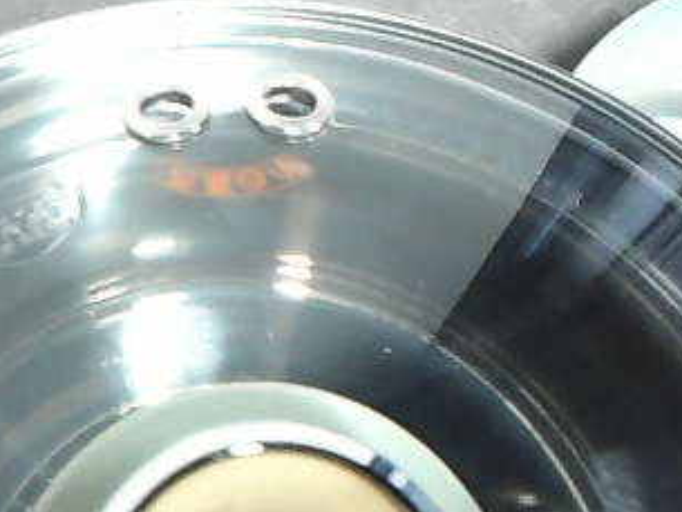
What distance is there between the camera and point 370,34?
20.9 centimetres

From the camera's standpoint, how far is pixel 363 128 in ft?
0.683

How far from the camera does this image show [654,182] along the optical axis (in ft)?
0.661

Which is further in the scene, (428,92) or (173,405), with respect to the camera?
(428,92)

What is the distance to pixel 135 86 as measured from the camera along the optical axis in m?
0.202

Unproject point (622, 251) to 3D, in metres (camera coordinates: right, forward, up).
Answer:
(0.053, 0.203, 0.001)

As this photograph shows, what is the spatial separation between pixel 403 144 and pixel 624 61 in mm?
183

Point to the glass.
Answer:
[218, 206]

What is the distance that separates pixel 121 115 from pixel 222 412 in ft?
0.308

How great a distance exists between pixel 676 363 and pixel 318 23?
95mm

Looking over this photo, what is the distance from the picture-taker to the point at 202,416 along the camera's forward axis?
125mm

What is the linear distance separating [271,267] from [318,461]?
0.324 feet

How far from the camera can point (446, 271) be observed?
0.704 feet

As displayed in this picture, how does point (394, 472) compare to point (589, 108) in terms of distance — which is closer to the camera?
point (394, 472)

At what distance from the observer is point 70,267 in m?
0.207

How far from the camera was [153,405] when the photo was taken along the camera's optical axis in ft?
0.432

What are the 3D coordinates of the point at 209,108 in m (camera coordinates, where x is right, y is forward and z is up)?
(-0.026, 0.204, 0.030)
